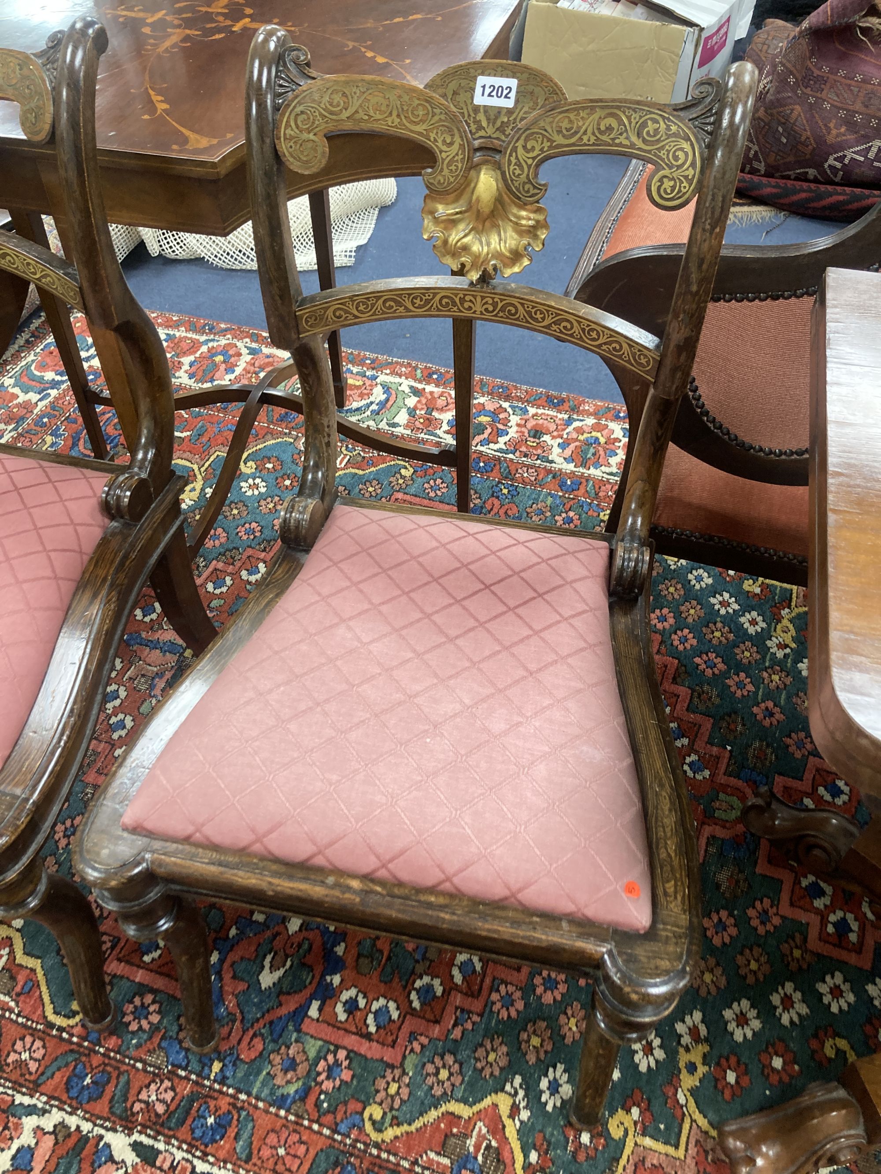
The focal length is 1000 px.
Tell me the distance from the viewpoint to the chair back rail seen at 486,237.
A. 160 cm B. 84 cm C. 44 cm D. 23 cm
B
From this vantage point, how far off is point 861,460?
A. 33 cm B. 49 cm C. 73 cm
C
What depth does the camera see point 448,237 at?
A. 29 cm B. 85 cm C. 17 cm D. 49 cm
B
From this vantage point, how far off is point 278,881?
A. 52 cm B. 115 cm C. 77 cm
C
